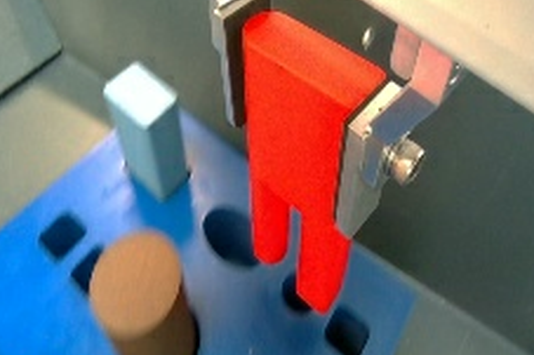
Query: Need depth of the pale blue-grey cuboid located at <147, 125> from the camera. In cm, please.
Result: It's roughly 21.0 centimeters from the lens.
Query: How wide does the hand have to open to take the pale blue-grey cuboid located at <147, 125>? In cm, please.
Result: That'd be about 4.2 centimeters.
